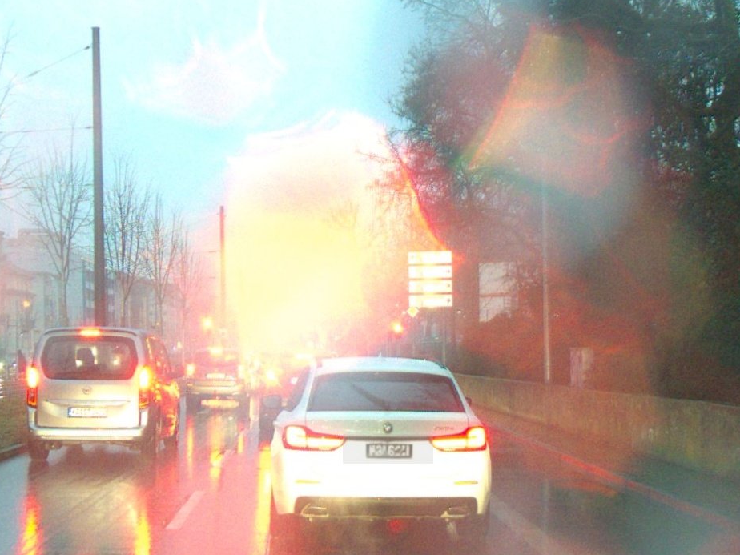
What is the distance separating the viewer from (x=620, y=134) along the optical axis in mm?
27032

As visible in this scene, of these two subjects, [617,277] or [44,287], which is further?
[617,277]

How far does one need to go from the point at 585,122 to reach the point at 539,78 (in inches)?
69.5

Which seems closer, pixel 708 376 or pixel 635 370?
pixel 708 376

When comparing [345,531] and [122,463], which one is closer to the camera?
[345,531]

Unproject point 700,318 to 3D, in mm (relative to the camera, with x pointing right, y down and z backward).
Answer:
(4941, 588, -19460)

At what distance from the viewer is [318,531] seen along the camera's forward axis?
32.2 feet

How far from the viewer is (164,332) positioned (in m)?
17.4

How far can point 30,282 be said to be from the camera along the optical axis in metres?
17.1

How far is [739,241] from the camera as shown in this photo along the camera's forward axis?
1662 cm

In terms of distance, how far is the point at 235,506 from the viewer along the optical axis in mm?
9688

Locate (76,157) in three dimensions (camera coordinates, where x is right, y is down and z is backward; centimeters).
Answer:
(-705, -274, -3106)

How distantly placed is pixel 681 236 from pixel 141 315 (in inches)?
438

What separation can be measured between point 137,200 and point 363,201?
14.0 meters

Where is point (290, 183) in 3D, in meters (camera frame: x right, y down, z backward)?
(-3.27, -3.65, -53.06)

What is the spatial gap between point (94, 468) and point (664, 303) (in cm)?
1079

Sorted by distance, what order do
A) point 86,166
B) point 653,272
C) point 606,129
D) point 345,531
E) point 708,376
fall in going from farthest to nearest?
1. point 86,166
2. point 606,129
3. point 653,272
4. point 708,376
5. point 345,531

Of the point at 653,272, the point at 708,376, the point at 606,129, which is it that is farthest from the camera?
the point at 606,129

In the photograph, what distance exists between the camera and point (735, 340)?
18894 mm

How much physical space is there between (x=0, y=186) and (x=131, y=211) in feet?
66.6

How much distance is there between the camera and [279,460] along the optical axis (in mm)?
9883

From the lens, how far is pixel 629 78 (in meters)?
19.7

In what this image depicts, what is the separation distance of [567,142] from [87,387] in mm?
12057
